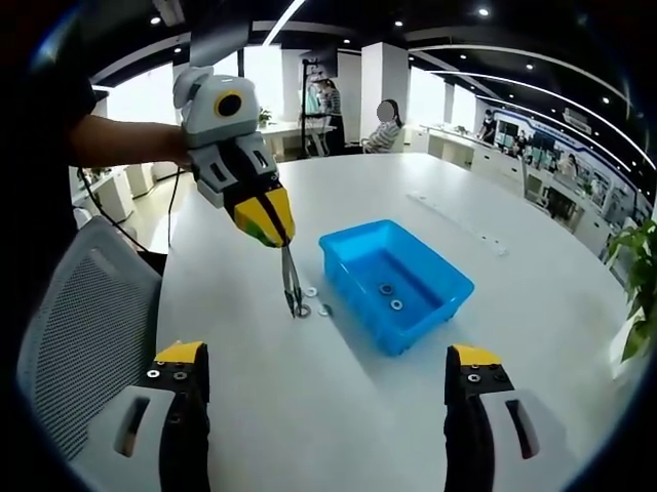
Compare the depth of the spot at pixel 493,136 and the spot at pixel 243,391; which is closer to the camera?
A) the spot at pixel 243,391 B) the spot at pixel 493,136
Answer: A)
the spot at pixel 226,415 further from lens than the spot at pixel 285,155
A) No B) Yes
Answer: A)
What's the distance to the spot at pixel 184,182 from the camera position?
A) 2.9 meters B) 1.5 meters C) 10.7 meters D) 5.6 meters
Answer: A)
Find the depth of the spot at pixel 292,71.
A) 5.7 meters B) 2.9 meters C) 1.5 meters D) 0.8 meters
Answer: B)
